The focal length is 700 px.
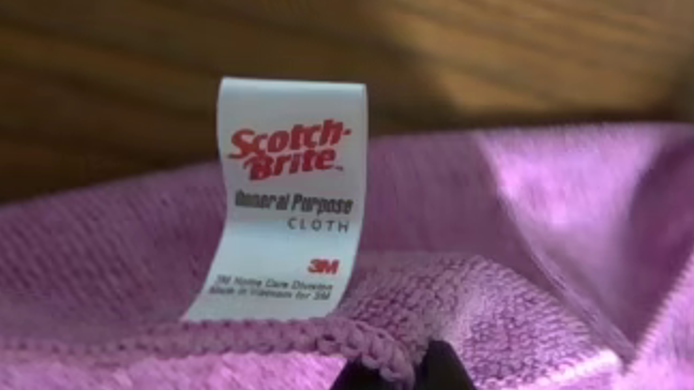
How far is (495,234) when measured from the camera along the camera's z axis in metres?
0.205

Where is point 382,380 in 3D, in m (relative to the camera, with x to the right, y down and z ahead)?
(0.004, 0.021, 0.081)

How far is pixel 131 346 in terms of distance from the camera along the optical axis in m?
0.151

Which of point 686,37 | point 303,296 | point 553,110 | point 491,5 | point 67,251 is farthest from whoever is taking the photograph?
point 686,37

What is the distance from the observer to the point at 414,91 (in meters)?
0.190

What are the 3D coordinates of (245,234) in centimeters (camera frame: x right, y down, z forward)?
(-2.3, 0.9, 16.1)

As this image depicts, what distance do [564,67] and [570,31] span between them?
0.041 ft

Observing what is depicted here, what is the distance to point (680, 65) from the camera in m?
0.263

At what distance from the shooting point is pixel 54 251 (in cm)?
14.1

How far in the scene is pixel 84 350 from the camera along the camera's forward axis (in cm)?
14.6

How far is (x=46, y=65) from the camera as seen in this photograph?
0.454 ft

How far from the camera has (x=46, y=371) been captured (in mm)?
143

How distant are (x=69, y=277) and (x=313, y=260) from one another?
0.052 meters

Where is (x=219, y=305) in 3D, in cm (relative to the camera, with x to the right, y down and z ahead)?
(-2.7, 2.4, 15.8)

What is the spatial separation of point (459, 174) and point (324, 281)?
0.054 meters

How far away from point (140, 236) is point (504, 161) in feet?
0.352

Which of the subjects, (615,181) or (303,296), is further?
(615,181)

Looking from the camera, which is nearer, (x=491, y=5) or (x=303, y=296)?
(x=303, y=296)

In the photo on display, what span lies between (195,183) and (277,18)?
0.043 metres

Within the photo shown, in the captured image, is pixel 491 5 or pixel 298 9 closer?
pixel 298 9

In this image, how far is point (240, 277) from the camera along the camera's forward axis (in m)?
0.160

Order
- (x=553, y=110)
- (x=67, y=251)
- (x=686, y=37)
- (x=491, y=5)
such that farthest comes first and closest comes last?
(x=686, y=37), (x=553, y=110), (x=491, y=5), (x=67, y=251)

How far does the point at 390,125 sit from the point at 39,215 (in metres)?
0.088
